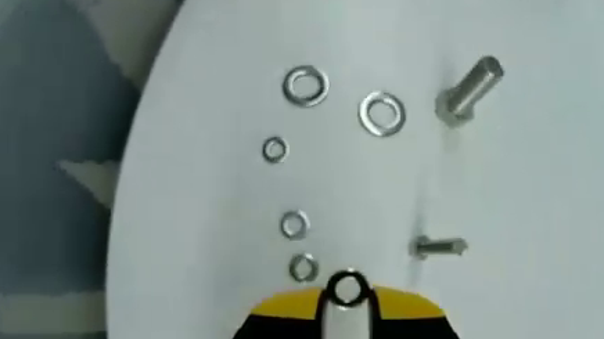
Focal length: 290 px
Q1. If the small bolt near (425,246) should be pushed away from the small washer near (298,98), do the fingers go on its left or right side in the camera image?
A1. left

Q2. If this photo were flipped left to right, which half would the small bolt near (425,246) appear in, left or right?
A2. left

